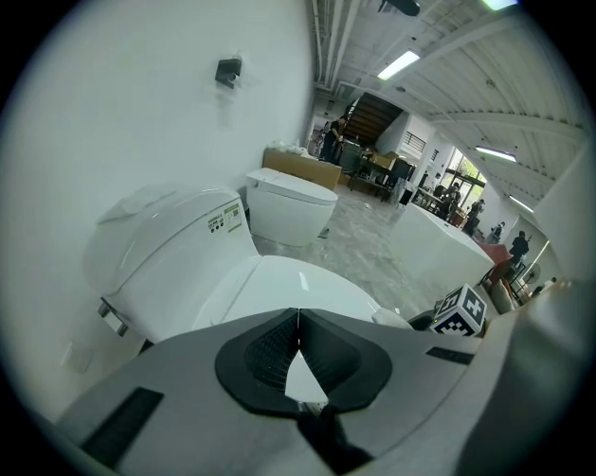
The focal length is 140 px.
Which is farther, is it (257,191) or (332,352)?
(257,191)

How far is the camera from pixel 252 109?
798mm

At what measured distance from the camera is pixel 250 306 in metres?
0.292

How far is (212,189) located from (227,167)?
2.209ft

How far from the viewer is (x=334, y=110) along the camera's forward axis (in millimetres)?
3744

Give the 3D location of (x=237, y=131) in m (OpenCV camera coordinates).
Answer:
(-0.390, -0.690, 0.752)

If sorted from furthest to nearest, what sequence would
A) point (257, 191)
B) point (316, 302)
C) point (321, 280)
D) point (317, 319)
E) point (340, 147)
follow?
point (340, 147)
point (257, 191)
point (321, 280)
point (316, 302)
point (317, 319)

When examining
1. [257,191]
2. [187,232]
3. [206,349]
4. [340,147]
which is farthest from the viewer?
[340,147]

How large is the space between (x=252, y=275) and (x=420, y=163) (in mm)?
5310

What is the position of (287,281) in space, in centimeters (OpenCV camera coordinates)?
(-2.8, 11.9, 38.0)

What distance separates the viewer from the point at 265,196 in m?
0.976

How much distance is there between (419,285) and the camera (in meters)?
1.204

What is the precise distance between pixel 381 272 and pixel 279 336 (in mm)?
1419

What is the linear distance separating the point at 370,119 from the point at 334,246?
493.9 cm

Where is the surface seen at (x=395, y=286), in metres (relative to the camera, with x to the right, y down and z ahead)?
(0.885, 0.441, 1.118)

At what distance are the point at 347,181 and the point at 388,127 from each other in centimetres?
261.8

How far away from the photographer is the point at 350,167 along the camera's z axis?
3.735 meters

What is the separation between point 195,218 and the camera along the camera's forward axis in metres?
0.256

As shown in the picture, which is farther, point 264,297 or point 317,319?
point 264,297

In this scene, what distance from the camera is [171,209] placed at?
201 mm

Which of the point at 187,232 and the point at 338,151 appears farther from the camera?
the point at 338,151

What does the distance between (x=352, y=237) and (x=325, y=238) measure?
389mm

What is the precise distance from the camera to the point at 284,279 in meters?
0.381
